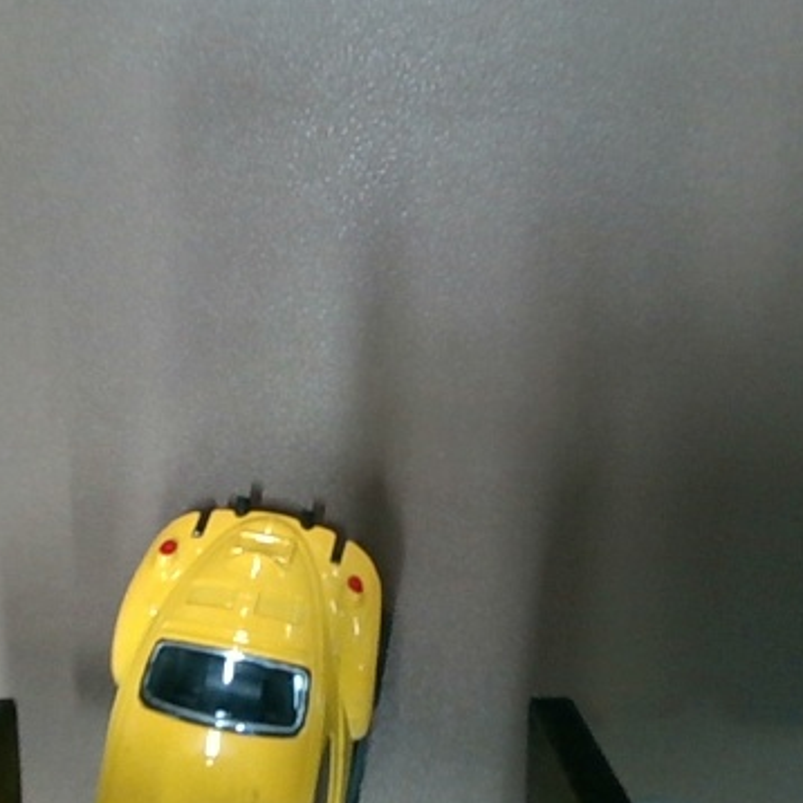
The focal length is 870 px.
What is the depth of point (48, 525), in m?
0.164
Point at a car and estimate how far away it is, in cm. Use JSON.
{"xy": [243, 725], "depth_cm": 13.4}
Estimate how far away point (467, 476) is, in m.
0.149
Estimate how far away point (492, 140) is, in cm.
14.0
